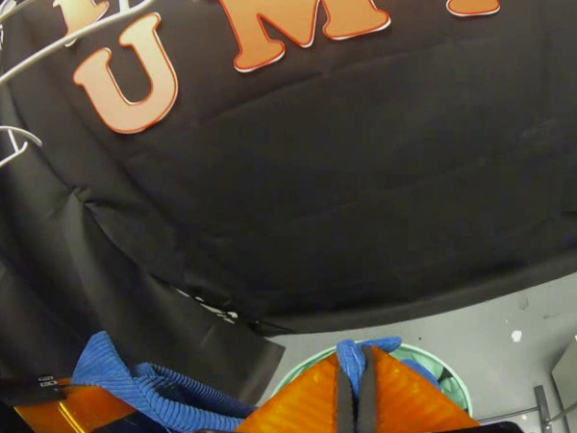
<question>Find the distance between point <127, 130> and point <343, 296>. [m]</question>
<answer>0.905</answer>
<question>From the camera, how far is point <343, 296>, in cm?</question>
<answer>103.3</answer>
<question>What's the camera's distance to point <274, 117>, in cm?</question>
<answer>69.5</answer>
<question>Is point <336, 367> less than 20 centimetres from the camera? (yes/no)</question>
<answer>Yes.</answer>
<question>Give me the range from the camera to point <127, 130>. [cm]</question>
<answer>70.7</answer>
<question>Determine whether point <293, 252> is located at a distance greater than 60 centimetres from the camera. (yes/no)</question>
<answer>Yes.</answer>
